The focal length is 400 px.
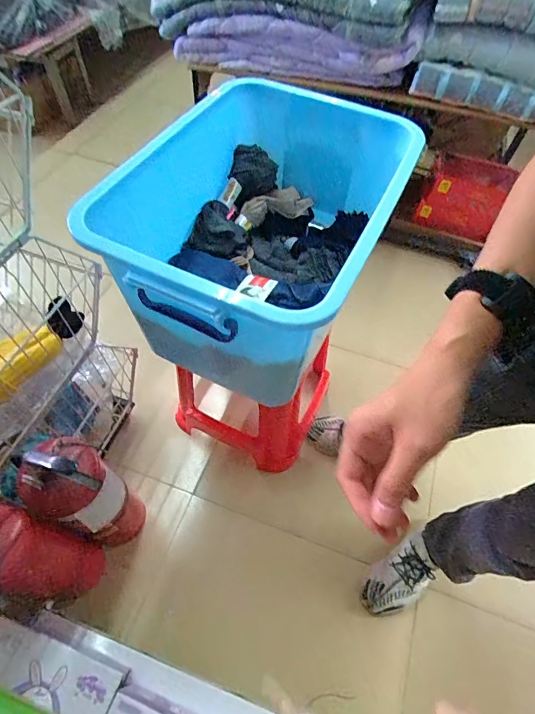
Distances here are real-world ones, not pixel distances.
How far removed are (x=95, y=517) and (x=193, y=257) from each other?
546mm

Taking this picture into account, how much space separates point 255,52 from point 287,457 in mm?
1107

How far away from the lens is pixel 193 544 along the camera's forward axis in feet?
3.209

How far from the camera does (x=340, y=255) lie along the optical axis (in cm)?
74.4

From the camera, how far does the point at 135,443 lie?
1063mm

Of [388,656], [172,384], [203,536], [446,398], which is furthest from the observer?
[172,384]

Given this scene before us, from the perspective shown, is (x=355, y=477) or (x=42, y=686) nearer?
(x=355, y=477)

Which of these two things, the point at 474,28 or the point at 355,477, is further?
the point at 474,28

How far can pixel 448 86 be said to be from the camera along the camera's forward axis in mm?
1024

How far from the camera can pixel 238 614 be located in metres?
0.919

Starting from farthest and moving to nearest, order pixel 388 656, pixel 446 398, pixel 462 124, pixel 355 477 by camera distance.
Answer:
pixel 462 124 → pixel 388 656 → pixel 355 477 → pixel 446 398

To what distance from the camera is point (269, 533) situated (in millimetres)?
1003

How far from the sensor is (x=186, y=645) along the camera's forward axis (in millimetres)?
876

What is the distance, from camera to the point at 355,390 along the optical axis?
1.290 m

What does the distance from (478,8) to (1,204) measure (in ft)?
3.575

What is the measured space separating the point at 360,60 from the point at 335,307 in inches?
36.62

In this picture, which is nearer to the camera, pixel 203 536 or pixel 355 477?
pixel 355 477

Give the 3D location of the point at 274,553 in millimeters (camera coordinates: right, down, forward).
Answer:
(18, 488, 984)

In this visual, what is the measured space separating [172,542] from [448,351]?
903 millimetres

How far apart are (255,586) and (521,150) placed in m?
1.973

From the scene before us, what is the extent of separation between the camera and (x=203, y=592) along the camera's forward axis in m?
0.938

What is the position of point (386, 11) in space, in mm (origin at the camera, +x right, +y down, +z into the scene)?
(276, -803, 922)

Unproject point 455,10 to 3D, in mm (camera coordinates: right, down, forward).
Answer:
(432, -798, 915)
